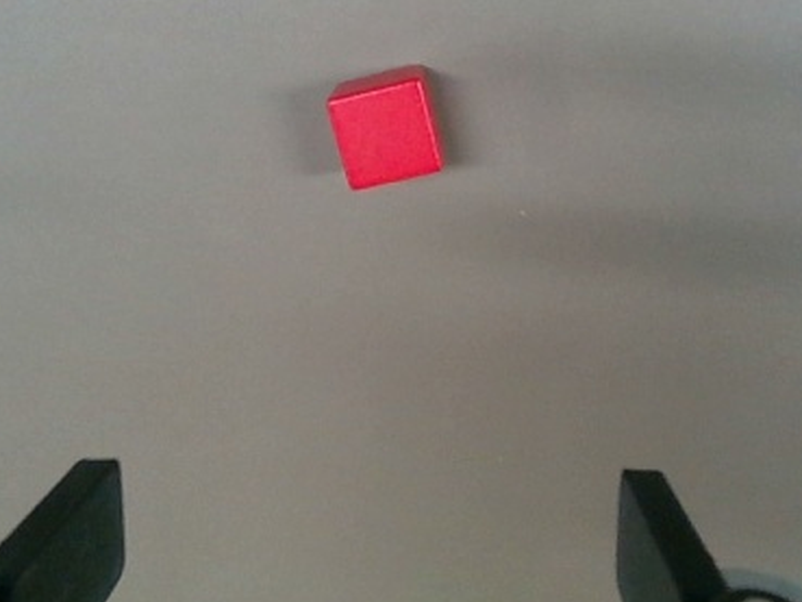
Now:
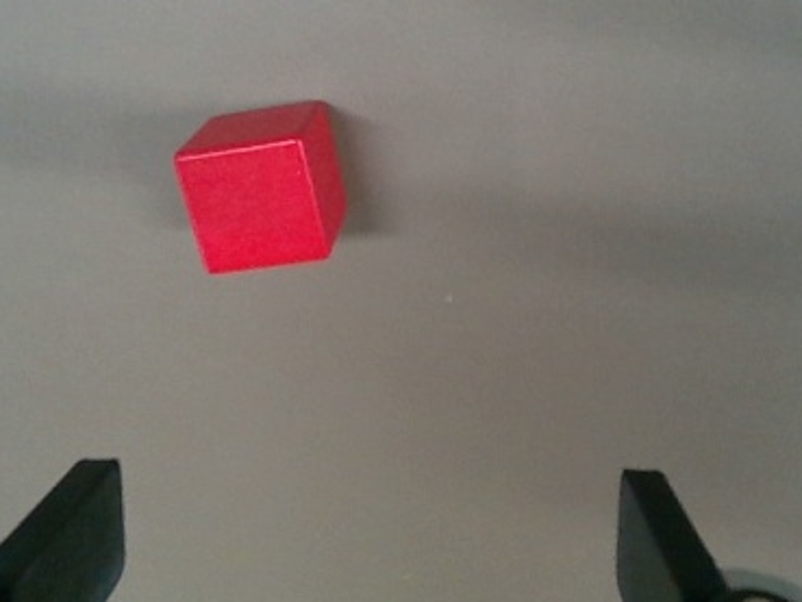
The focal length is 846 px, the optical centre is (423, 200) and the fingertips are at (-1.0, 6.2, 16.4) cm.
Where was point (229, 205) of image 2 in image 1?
[367, 134]
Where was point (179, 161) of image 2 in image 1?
[330, 105]
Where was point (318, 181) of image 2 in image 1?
[431, 115]
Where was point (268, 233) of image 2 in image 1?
[396, 154]
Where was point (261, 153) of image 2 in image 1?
[391, 93]
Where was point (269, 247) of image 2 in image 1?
[397, 165]
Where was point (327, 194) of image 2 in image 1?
[435, 127]
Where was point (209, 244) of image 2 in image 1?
[352, 165]
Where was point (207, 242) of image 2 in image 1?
[350, 163]
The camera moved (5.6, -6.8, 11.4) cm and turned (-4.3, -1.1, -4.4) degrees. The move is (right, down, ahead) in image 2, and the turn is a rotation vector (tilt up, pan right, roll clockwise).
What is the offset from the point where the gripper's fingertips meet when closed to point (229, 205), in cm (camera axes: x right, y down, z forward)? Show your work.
Match in image 1: (367, 134)
Lens distortion: small
Corrected for the turn = (367, 134) rotated by (4.3, 1.1, 4.4) degrees = (391, 66)
Parallax in x = 391 − 229 = 162 px
Pixels from centre = 391 − 423 = -32 px
Depth = (focal length × move right − pixels from centre × move ahead) ÷ parallax = (846 × 5.6 − (-32) × 11.4) ÷ 162 = (4737.6 − (-364.8)) ÷ 162 = 5102.4 ÷ 162 = 31.5 cm
Right of the camera = (x − centre x) × depth ÷ focal length = (229 − 423) × 31.5 ÷ 846 = -7.2 cm
Down from the camera = (y − centre y) × depth ÷ focal length = (205 − 200) × 31.5 ÷ 846 = 0.2 cm
Offset = (right, down, depth) − fingertips = (-7.2, 0.2, 31.5) − (-1.0, 6.2, 16.4) = (-6.2, -6.0, 15.1) cm
Between the fingers? no
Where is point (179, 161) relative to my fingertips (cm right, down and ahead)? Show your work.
Match in image 1: (330, 105)
Lens distortion: small
Corrected for the turn = (330, 105) rotated by (4.3, 1.1, 4.4) degrees = (355, 34)
Parallax in x = 355 − 179 = 176 px
Pixels from centre = 355 − 423 = -68 px
Depth = (focal length × move right − pixels from centre × move ahead) ÷ parallax = (846 × 5.6 − (-68) × 11.4) ÷ 176 = (4737.6 − (-775.2)) ÷ 176 = 5512.8 ÷ 176 = 31.3 cm
Right of the camera = (x − centre x) × depth ÷ focal length = (179 − 423) × 31.3 ÷ 846 = -9.0 cm
Down from the camera = (y − centre y) × depth ÷ focal length = (161 − 200) × 31.3 ÷ 846 = -1.4 cm
Offset = (right, down, depth) − fingertips = (-9.0, -1.4, 31.3) − (-1.0, 6.2, 16.4) = (-8.0, -7.6, 14.9) cm
Between the fingers? no
